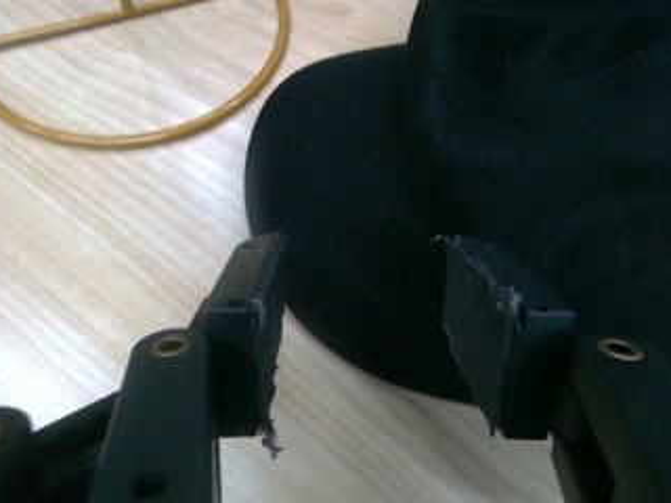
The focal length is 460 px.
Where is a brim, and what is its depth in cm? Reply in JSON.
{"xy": [334, 193], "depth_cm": 17.6}
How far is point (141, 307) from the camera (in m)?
0.17
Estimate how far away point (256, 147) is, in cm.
18.5
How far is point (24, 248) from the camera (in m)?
0.18
